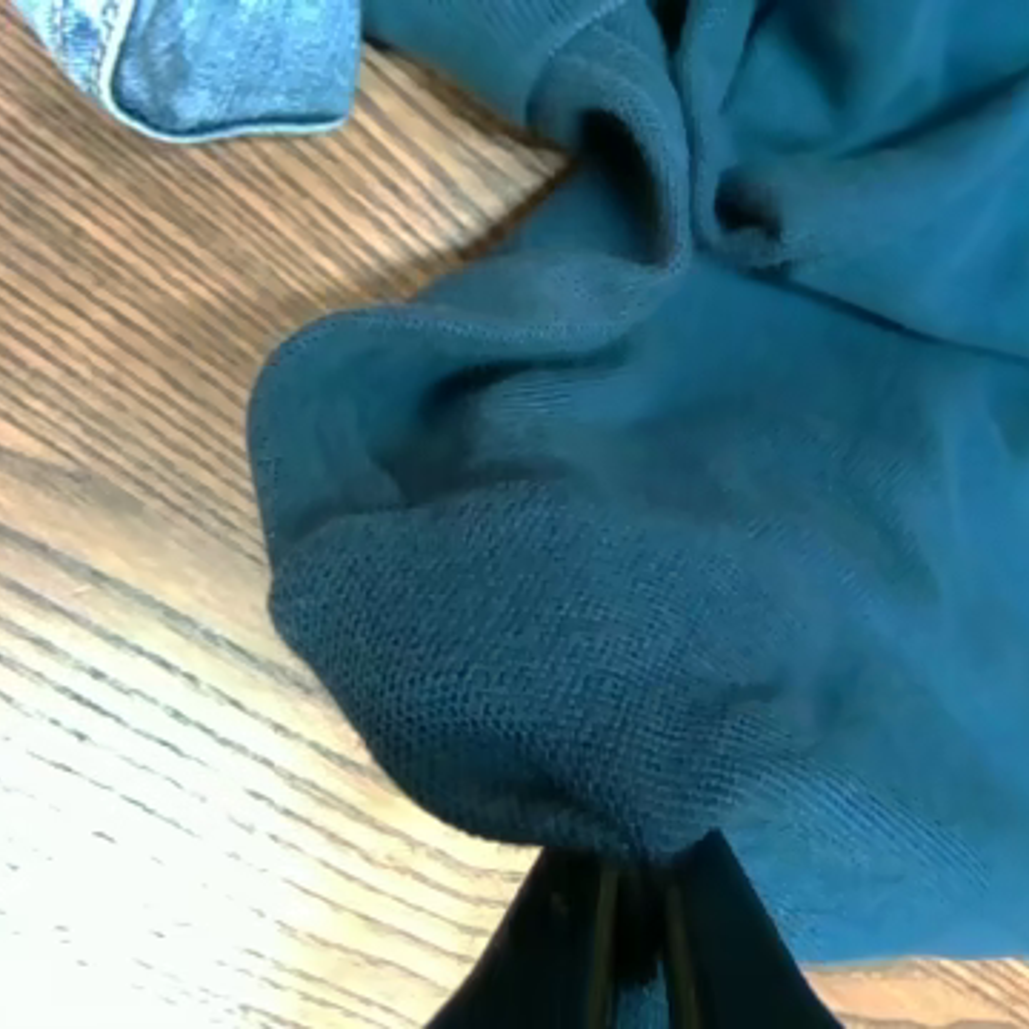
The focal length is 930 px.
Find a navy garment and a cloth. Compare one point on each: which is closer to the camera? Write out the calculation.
Navy garment: pixel (916, 515), depth ≈ 19.6 cm
Cloth: pixel (204, 70), depth ≈ 14.2 cm
Depths: 14.2 < 19.6
Answer: cloth
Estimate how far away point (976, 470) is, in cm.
20.7
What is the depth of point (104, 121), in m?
0.163
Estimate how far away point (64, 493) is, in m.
0.172
